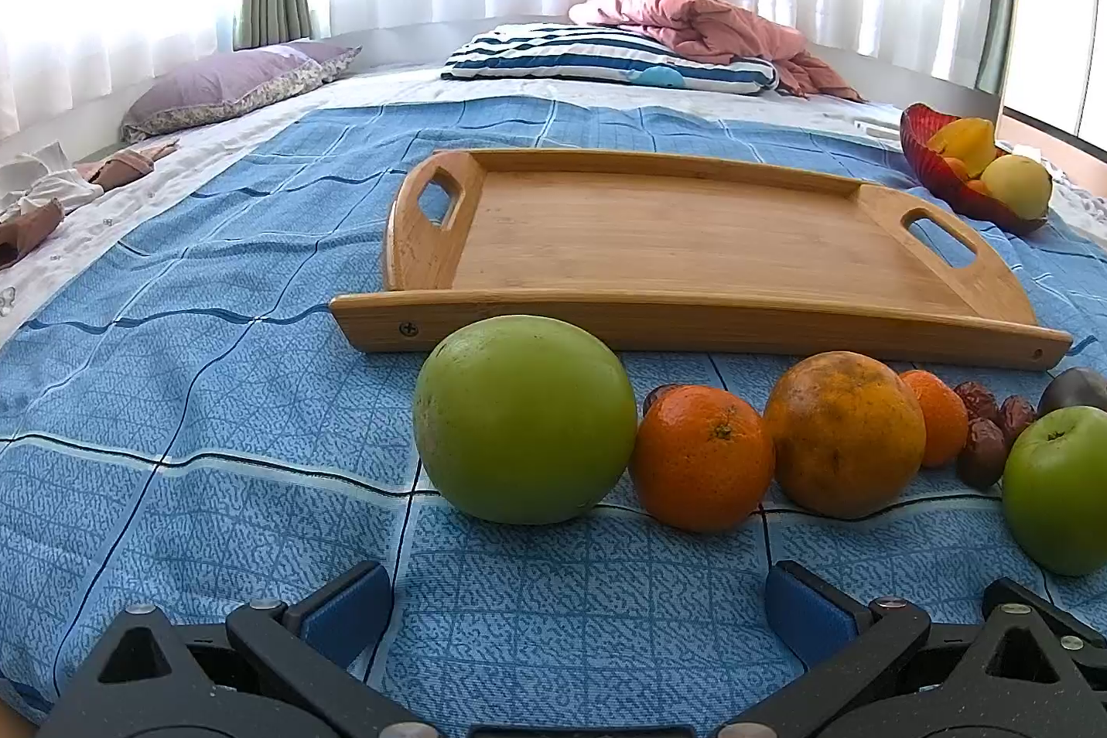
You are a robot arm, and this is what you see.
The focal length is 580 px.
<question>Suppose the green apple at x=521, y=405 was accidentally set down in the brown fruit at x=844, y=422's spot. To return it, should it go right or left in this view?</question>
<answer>Left</answer>
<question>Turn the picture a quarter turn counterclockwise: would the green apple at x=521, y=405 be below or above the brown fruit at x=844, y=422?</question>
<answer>Below</answer>
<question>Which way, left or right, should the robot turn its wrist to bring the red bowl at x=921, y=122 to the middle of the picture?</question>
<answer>Right</answer>
